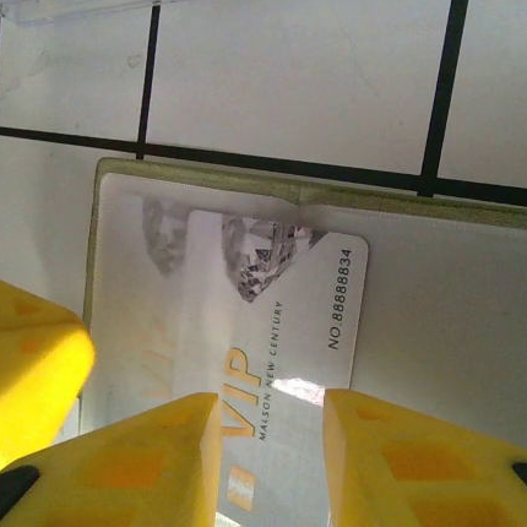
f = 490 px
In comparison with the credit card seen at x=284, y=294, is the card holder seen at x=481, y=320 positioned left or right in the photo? Right.
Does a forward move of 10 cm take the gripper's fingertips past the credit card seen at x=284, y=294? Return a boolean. True
